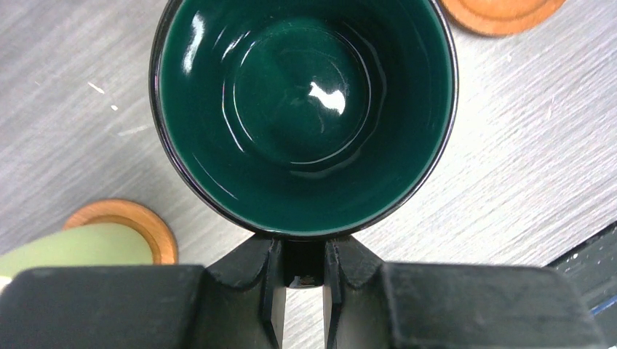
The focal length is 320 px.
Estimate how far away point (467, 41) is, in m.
0.231
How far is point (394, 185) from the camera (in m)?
0.106
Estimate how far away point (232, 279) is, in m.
0.069
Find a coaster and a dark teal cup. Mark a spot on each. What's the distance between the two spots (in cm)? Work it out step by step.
Coaster: pixel (123, 212), depth: about 23.7 cm
Dark teal cup: pixel (305, 87), depth: about 14.0 cm
Offset across the image: about 15.5 cm
Depth offset = 23.7 - 14.0 = 9.7 cm
Distance = sqrt(offset across the image^2 + depth offset^2) = sqrt(15.5^2 + 9.7^2) = 18.3 cm
